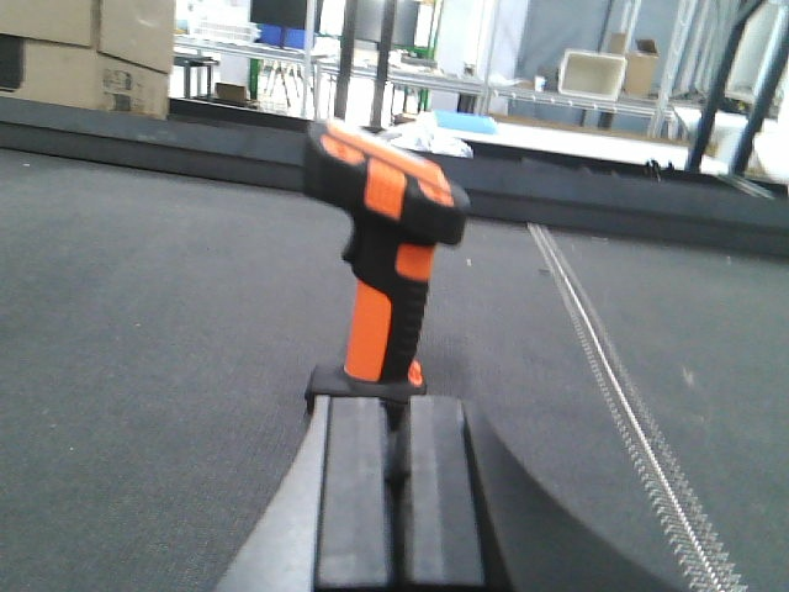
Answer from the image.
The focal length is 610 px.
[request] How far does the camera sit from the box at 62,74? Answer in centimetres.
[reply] Approx. 93.1 cm
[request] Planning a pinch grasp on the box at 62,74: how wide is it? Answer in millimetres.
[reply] Approx. 83 mm
